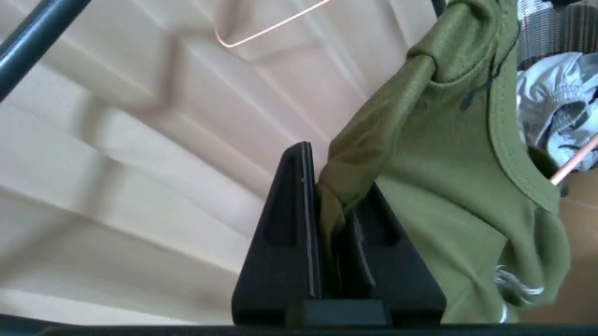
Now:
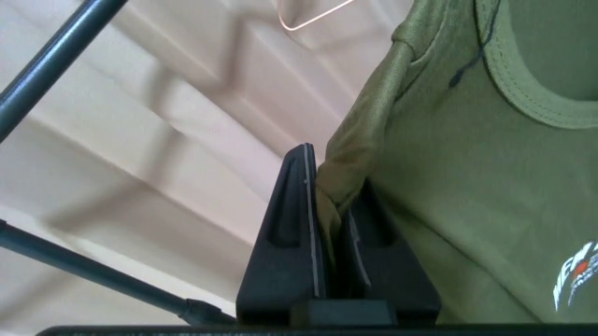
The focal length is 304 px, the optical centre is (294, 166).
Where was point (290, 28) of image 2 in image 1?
[228, 45]
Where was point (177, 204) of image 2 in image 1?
[120, 232]
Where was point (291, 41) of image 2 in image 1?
[227, 54]
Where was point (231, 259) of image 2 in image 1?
[185, 278]
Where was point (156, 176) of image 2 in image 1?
[93, 207]
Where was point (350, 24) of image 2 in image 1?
[286, 36]
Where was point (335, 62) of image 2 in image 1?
[274, 73]
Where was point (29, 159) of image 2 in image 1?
out of view
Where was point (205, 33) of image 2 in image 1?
[136, 52]
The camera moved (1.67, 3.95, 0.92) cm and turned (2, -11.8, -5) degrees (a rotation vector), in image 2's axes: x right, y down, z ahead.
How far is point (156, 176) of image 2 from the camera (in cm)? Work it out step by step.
Same point in image 1: (93, 207)
Lens distortion: small
Corrected for the turn = (93, 207) rotated by (-2, 11.8, 5) degrees = (170, 200)
Disparity in y = 200 - 176 = 24 px
Pixels from centre = 200 - 166 = 34 px
Depth = (focal length × move down - pixels from centre × move ahead) / disparity = (304 × 3.95 - 34 × 0.92) / 24 = (1200.8 - 31.28) / 24 = 1169.52 / 24 = 48.7 cm
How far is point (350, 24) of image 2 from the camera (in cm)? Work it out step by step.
Same point in image 1: (286, 36)
Lens distortion: small
Corrected for the turn = (286, 36) rotated by (-2, 11.8, 5) degrees = (360, 49)
Disparity in y = 49 - 24 = 25 px
Pixels from centre = 49 - 166 = -117 px
Depth = (focal length × move down - pixels from centre × move ahead) / disparity = (304 × 3.95 - (-117) × 0.92) / 25 = (1200.8 - (-107.64)) / 25 = 1308.44 / 25 = 52.3 cm
